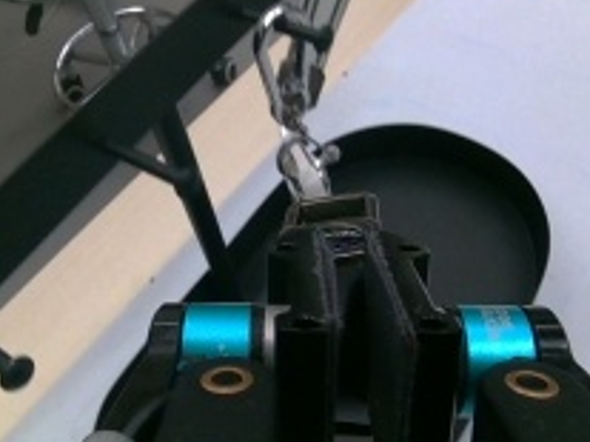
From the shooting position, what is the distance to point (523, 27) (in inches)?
17.78

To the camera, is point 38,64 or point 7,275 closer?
point 7,275

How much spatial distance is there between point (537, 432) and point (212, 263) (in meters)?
0.25

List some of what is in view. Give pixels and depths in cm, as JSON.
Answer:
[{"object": "metal clip", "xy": [306, 169], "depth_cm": 24.4}]

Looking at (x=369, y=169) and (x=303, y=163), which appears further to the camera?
(x=369, y=169)

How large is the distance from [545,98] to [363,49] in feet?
0.45

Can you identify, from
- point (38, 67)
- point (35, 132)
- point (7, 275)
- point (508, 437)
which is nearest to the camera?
point (508, 437)

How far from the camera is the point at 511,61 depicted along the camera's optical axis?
1.425ft

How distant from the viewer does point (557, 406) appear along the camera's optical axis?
0.07 meters

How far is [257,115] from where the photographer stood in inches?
18.21

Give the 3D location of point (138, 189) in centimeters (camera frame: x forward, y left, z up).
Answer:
(44.3, 11.2, 2.2)

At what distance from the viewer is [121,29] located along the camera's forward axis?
1320 millimetres

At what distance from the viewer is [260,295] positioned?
0.35 metres

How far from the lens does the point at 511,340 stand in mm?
82

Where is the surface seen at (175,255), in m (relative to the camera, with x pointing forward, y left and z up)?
(0.384, 0.075, -0.022)

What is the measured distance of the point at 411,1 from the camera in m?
0.50

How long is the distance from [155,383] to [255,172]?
13.34 inches

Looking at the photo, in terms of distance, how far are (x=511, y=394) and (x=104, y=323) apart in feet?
1.13
